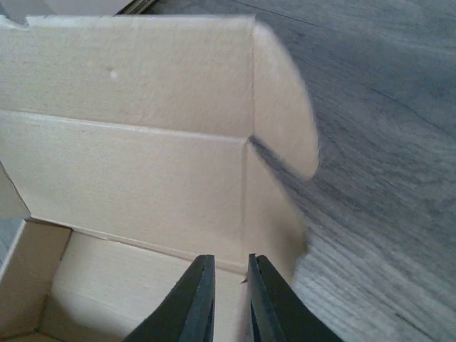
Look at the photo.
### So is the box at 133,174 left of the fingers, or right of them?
Left

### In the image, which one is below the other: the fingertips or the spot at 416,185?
The fingertips

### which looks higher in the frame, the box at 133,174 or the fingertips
The box at 133,174

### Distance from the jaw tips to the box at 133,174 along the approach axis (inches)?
Roughly 2.5 inches

